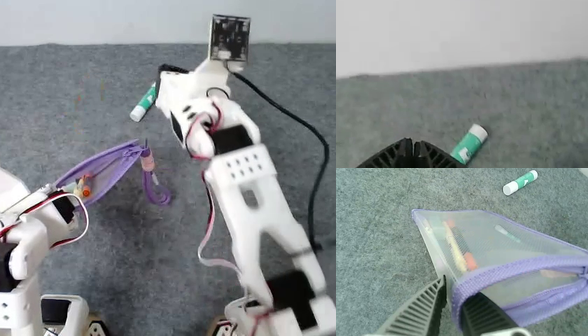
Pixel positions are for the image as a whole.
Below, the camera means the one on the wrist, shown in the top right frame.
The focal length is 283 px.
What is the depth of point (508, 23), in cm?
37.5
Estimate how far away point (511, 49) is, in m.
0.41
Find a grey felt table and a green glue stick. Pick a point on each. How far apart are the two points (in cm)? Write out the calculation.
Grey felt table: at (555, 123), depth ≈ 30.8 cm
Green glue stick: at (468, 143), depth ≈ 31.6 cm
Offset in the image plane ≈ 9.6 cm
Depth offset = 31.6 - 30.8 = 0.8 cm
Straight-line distance = √(offset in the image plane² + depth offset²) = √(9.6² + 0.8²) = 9.6 cm
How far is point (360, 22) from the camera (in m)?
0.41
